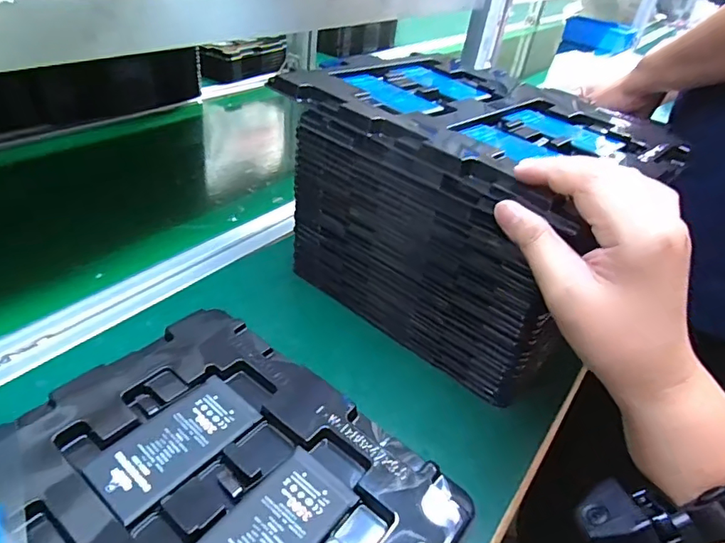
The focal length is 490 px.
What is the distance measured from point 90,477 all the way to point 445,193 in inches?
9.98

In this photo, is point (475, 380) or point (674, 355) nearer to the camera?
point (674, 355)

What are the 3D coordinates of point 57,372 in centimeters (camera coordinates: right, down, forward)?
(-20.5, 6.8, 33.3)

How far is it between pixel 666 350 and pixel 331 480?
0.183 metres

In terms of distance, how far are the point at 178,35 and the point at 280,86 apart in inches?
3.21

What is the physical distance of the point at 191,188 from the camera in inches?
35.42

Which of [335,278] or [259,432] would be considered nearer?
[259,432]

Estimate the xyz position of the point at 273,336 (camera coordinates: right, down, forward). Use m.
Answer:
(-0.072, 0.053, 0.399)

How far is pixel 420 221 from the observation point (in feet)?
1.097

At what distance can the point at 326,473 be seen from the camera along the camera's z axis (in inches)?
10.64

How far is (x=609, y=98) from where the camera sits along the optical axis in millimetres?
549

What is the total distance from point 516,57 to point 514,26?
0.112 metres

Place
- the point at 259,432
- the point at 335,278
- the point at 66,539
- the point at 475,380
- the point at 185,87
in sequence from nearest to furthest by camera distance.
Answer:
the point at 66,539
the point at 259,432
the point at 475,380
the point at 335,278
the point at 185,87

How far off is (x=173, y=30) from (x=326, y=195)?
0.540ft

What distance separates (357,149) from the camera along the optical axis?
350 millimetres

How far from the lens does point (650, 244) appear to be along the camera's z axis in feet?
0.752

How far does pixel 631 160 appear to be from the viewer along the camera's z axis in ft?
1.169

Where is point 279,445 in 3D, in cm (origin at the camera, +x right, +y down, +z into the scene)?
(-4.6, 9.8, 27.9)

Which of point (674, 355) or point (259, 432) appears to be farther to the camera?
point (259, 432)

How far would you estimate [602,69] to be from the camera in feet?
3.706

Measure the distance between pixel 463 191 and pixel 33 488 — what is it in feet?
0.919

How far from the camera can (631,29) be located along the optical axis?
1563mm

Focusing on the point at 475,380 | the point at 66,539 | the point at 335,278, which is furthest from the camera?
the point at 335,278
